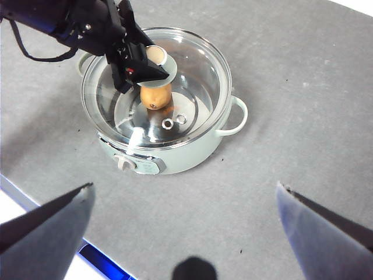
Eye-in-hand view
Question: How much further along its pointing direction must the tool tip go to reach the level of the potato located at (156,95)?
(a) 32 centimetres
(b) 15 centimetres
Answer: (a) 32 centimetres

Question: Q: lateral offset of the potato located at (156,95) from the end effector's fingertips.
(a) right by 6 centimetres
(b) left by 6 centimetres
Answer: (b) left by 6 centimetres

